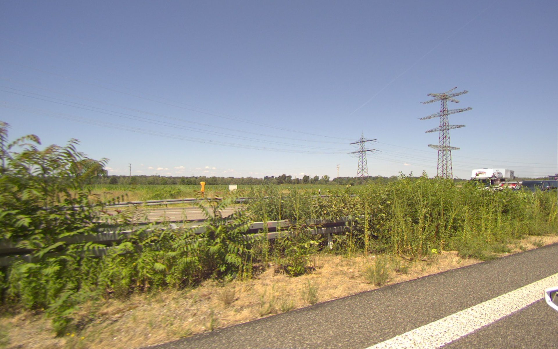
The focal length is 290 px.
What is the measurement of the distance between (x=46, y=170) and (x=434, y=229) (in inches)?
266

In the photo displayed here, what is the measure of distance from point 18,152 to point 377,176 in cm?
717

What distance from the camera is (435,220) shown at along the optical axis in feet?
19.0

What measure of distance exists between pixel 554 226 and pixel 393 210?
5.96 m

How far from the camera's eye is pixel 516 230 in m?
7.91

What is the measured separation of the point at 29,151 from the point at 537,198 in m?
14.3

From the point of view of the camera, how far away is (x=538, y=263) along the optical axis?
5.20 meters

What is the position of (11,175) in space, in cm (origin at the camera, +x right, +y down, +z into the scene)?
(-307, -1, 326)

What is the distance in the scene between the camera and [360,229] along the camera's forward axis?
6.02 m

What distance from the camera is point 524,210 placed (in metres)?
8.71

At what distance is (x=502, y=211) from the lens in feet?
27.2

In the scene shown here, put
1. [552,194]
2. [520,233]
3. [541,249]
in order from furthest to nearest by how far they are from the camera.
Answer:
[552,194], [520,233], [541,249]

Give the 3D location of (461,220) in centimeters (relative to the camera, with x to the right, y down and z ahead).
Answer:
(437, 102, 694)

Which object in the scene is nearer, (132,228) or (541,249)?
(132,228)

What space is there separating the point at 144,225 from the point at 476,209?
8.07 meters

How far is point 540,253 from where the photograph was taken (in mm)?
5949

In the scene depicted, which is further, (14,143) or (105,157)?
(105,157)

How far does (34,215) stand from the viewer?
11.1ft

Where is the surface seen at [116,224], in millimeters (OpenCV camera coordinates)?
(-2423, 683, 4225)

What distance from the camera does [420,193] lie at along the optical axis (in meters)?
5.93

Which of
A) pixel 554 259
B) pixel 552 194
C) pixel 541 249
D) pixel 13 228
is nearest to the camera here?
pixel 13 228

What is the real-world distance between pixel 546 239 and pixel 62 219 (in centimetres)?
1030

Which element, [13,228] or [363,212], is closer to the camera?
[13,228]
